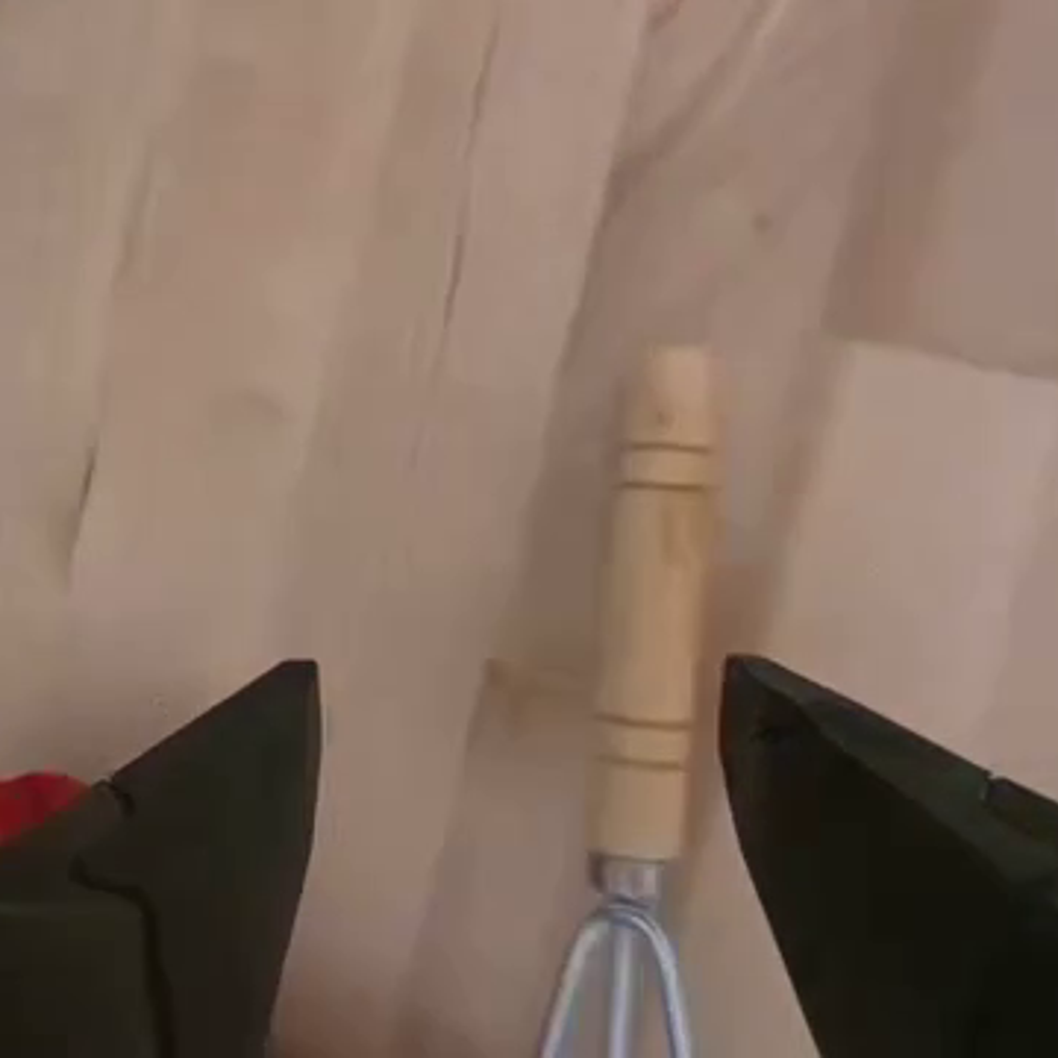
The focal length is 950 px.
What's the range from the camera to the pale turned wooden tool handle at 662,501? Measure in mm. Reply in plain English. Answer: The camera is separated from the pale turned wooden tool handle at 662,501 by 174 millimeters.
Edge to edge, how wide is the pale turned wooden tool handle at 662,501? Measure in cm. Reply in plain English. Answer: The pale turned wooden tool handle at 662,501 measures 1.8 centimeters across.
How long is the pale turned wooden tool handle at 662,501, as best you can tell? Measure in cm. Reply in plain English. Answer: The actual length of the pale turned wooden tool handle at 662,501 is close to 9.2 centimeters.
